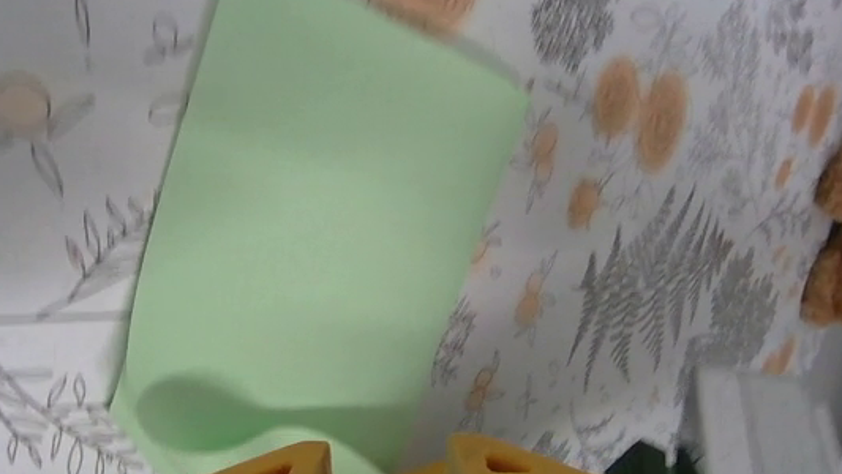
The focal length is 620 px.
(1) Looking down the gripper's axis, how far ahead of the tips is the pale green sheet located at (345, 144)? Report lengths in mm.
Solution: approximately 76 mm
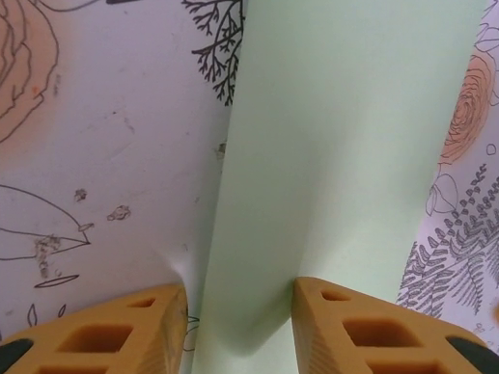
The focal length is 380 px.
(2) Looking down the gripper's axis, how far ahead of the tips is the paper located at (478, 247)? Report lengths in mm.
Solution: approximately 74 mm
